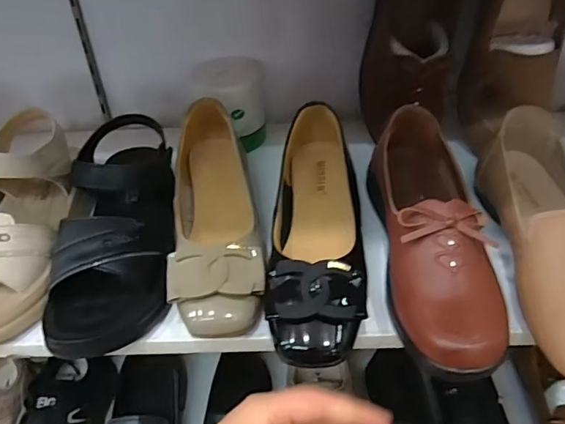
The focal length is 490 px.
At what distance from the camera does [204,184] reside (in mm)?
463

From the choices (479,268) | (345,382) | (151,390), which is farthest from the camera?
(151,390)

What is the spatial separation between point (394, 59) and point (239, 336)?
281mm

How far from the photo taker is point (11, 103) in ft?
1.915

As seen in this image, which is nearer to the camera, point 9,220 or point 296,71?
point 9,220

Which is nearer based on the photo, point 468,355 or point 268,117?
point 468,355

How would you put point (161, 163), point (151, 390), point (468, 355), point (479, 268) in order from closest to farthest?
point (468, 355) < point (479, 268) < point (161, 163) < point (151, 390)

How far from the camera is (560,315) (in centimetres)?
33.3

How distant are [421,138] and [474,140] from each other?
3.46 inches

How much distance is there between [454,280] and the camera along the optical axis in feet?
1.110

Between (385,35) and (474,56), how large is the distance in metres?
0.092

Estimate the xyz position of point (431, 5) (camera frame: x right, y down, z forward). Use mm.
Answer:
(142, -196, 472)

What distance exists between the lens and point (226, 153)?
1.599ft

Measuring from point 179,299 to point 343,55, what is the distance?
34.6 cm

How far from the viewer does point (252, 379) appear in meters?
0.627

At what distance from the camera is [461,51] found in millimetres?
499

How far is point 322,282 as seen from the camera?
13.44 inches

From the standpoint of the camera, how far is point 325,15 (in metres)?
0.535

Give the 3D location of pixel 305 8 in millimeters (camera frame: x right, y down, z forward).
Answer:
(25, -219, 531)

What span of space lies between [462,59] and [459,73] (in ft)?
0.045

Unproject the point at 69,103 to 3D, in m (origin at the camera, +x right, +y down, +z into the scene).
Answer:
(-0.261, -0.133, 0.598)

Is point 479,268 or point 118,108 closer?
point 479,268

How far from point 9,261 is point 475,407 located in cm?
52.7
